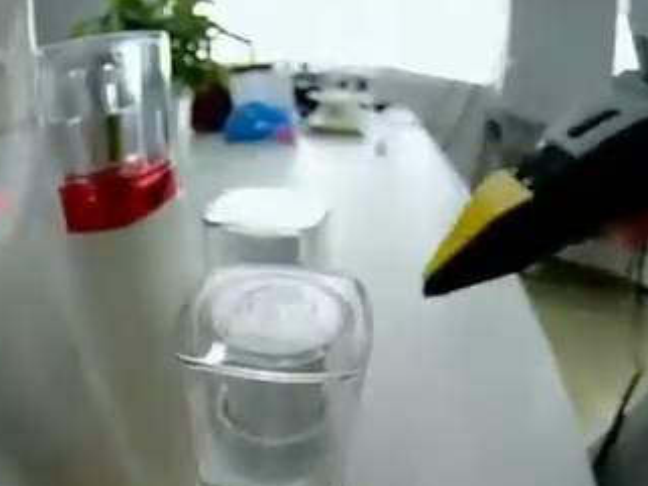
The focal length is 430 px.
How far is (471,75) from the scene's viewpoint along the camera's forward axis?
2031 mm

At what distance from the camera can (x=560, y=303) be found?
1811 millimetres

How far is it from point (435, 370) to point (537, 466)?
0.084m

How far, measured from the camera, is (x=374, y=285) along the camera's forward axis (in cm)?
32.4

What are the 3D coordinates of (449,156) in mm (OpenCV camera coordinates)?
(658, -476, 2175)

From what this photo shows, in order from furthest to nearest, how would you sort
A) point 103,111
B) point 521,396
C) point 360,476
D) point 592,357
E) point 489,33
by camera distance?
point 489,33 > point 592,357 > point 521,396 > point 360,476 > point 103,111

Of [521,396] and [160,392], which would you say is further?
[521,396]

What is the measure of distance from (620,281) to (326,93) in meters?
2.217

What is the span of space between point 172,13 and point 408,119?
78.8 cm

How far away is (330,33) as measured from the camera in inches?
79.21

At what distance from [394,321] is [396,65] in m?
2.057

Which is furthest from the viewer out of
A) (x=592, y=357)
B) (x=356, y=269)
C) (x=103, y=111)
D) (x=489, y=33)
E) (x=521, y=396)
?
(x=489, y=33)

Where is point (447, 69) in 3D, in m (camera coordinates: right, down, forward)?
(0.648, -0.918, 2.038)

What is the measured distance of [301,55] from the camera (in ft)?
6.783

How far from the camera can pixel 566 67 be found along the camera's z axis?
1.872 m

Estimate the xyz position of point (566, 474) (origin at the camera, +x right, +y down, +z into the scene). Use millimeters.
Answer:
(130, 106, 171)

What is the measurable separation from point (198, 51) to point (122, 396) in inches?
33.68

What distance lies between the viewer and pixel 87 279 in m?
0.087

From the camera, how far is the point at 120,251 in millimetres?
96

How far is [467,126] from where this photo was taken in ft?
6.868

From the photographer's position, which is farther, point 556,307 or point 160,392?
point 556,307

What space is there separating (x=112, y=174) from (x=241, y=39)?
0.998 m

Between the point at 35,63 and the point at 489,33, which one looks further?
the point at 489,33
